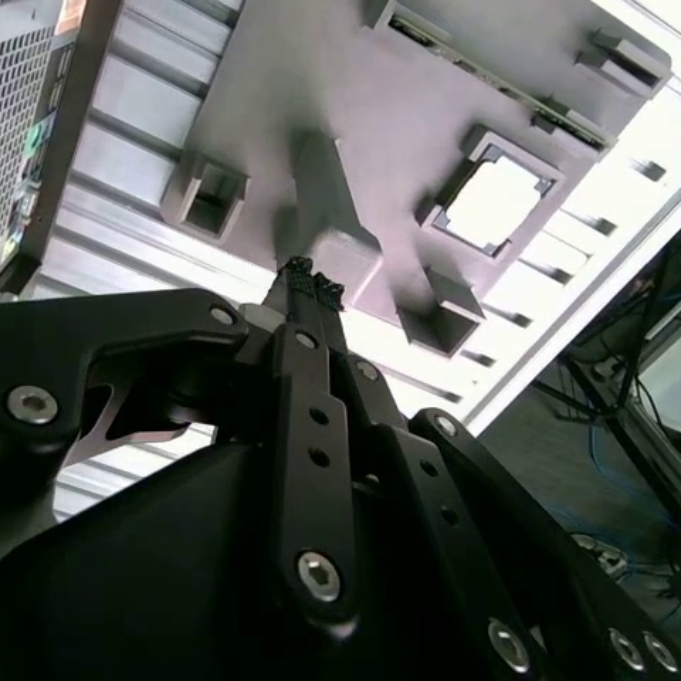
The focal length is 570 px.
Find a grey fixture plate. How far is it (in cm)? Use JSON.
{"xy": [307, 67], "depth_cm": 30.0}
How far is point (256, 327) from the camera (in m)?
0.13
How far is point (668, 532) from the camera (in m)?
1.82
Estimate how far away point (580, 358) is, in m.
1.36
